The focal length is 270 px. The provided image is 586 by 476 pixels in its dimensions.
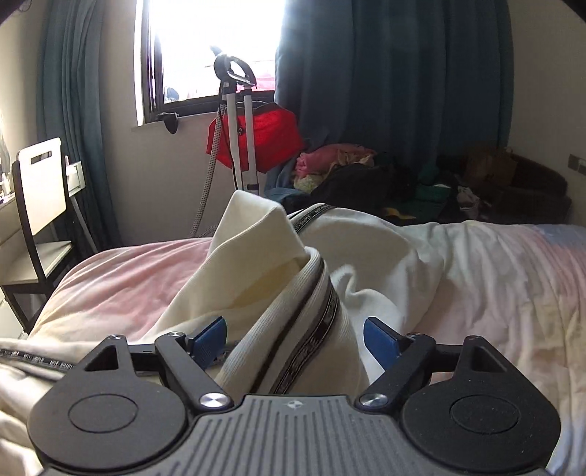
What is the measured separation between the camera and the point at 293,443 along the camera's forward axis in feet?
0.155

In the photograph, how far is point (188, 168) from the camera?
4.470 feet

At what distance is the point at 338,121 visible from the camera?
123.2cm

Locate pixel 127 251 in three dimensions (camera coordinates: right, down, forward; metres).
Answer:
(-0.285, -0.006, 0.402)

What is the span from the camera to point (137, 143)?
1.268 metres

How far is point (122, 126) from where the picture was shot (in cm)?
120.8

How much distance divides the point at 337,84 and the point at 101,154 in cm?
135.7

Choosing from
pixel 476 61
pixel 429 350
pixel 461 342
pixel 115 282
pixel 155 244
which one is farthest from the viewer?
pixel 476 61

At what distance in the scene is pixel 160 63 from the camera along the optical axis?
1149mm

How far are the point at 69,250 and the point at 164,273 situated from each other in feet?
3.570

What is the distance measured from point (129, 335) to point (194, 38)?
5.271 feet

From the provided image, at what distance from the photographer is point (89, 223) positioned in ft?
4.269

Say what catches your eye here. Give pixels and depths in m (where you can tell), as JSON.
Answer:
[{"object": "white chair", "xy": [40, 205]}, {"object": "cream garment", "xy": [256, 264]}, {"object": "red bag", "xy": [271, 136], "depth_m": 1.028}, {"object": "garment steamer stand", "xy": [238, 121]}, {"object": "bed", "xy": [494, 278], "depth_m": 0.369}]

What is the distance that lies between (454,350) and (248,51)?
1.606m

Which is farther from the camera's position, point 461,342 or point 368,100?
point 368,100

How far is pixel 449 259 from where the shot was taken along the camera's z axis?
1.372 ft

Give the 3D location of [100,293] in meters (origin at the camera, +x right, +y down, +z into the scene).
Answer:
(-0.286, 0.056, 0.325)

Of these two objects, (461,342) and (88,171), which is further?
(88,171)
